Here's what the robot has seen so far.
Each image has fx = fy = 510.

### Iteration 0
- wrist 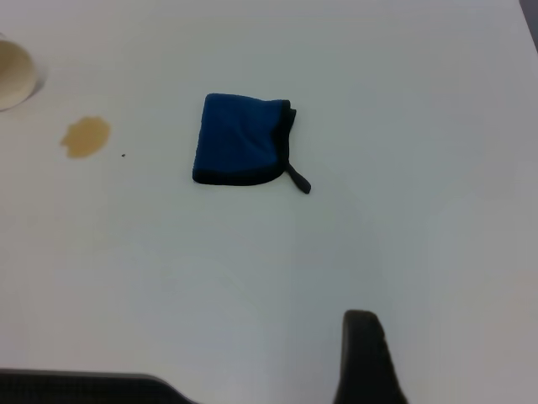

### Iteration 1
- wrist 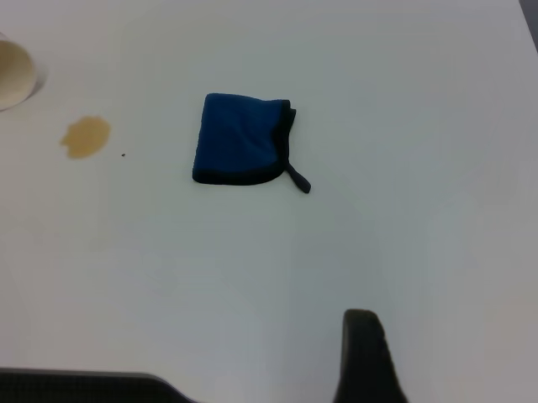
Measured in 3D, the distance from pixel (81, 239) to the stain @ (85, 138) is 136 mm.
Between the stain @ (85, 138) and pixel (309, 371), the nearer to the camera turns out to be pixel (309, 371).

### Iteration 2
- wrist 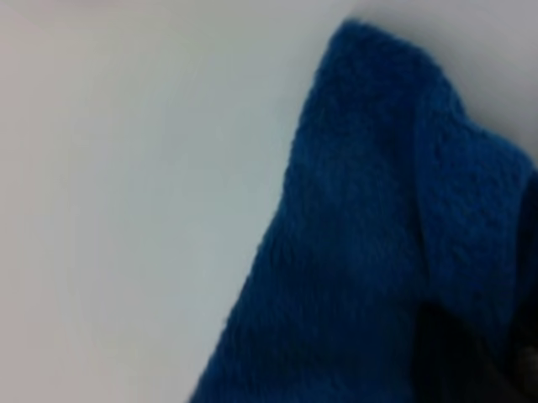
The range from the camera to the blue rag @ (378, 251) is 122 mm.
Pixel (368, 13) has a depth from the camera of 123 mm.
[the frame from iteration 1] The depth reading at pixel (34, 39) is 693 mm.
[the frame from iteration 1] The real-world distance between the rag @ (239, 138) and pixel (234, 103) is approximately 53 mm.
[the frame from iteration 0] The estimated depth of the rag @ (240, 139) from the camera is 585 mm.
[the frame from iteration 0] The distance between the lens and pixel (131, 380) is 455 mm.
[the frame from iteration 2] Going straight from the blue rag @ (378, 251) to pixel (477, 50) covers 52 mm.
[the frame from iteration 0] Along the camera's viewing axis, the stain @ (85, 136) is 604 mm out.
